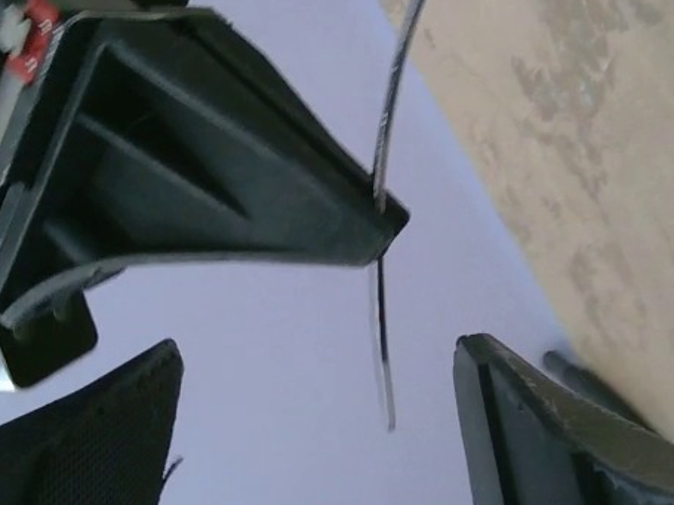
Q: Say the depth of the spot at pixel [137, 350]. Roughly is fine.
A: About 653 millimeters from the camera.
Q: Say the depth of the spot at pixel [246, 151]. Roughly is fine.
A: About 151 millimeters from the camera.
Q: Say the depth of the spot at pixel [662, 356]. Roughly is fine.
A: About 476 millimeters from the camera.
